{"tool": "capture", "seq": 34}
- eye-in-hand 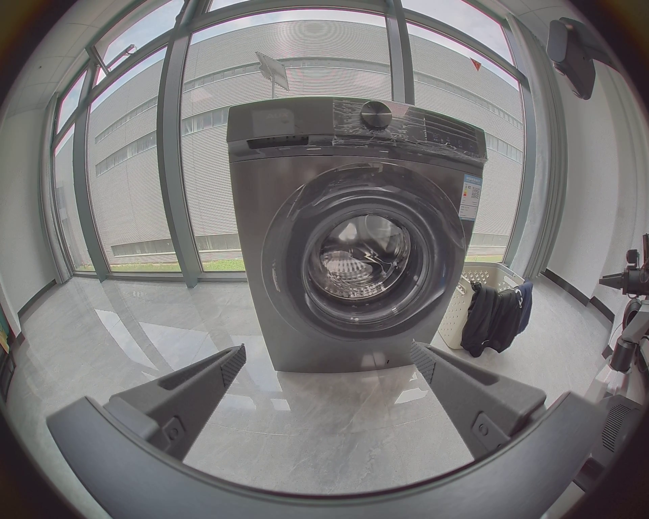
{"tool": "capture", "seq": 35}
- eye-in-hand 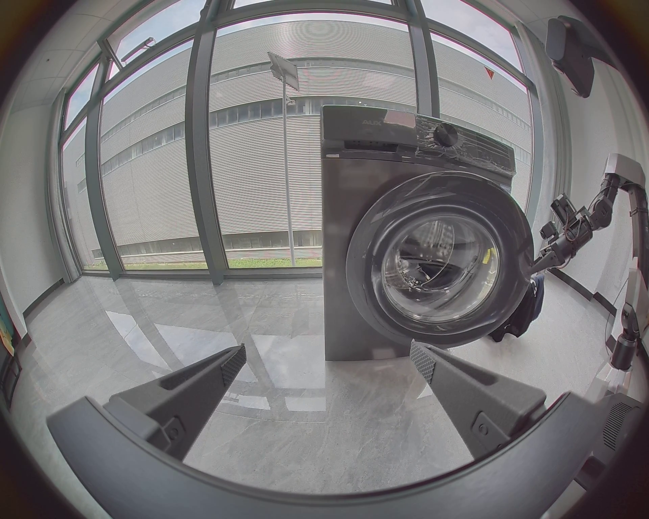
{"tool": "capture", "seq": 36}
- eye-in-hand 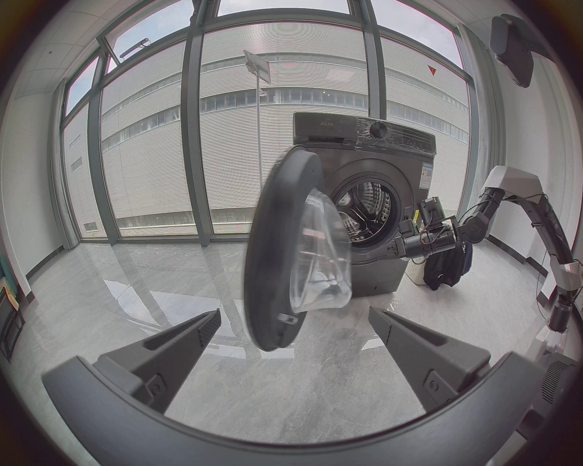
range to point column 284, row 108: 101cm
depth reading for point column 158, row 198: 125cm
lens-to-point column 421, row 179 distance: 51cm
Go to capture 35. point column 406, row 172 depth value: 36cm
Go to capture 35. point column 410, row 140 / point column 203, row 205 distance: 119cm
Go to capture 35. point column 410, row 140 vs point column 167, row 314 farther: point column 167, row 314
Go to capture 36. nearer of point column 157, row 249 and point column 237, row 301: point column 237, row 301
